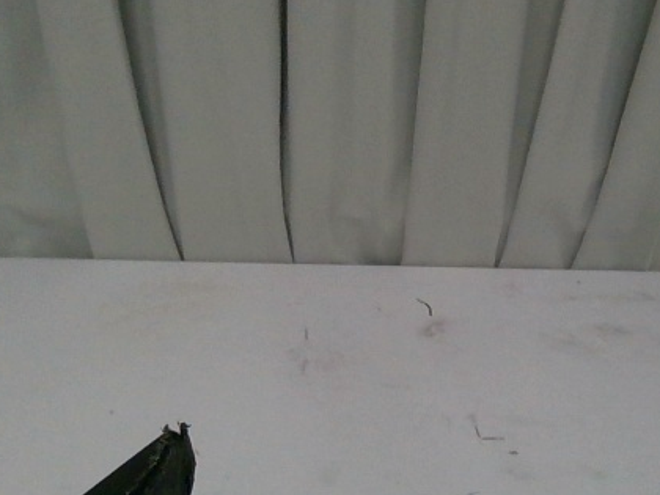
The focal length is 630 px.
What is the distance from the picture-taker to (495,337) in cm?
57.7

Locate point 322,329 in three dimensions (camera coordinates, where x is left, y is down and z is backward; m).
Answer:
(0.006, 0.078, -0.594)

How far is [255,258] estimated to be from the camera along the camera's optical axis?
0.71m

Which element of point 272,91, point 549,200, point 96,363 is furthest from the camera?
point 549,200

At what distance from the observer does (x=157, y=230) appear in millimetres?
690

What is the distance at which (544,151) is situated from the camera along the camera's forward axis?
0.61 meters

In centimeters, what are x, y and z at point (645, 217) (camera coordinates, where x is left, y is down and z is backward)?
(-33.4, -3.2, -64.2)

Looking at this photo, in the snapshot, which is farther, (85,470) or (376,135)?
(376,135)

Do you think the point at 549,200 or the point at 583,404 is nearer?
the point at 583,404

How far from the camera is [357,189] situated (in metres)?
0.65

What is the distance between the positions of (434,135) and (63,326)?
39.3 cm

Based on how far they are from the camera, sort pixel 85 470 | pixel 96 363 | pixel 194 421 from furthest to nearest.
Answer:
pixel 96 363
pixel 194 421
pixel 85 470

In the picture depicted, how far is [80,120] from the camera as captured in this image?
2.025ft

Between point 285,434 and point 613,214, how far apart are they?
419 mm

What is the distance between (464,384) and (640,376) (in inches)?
6.30

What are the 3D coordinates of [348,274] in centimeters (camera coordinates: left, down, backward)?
(-2.1, 3.0, -69.0)

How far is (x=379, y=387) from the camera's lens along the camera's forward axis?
0.52 metres

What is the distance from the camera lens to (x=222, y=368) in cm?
54.2

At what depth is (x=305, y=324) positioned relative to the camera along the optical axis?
60.0cm

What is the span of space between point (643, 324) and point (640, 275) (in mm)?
108

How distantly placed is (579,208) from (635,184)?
2.39 inches

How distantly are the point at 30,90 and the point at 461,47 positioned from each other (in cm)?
40.6
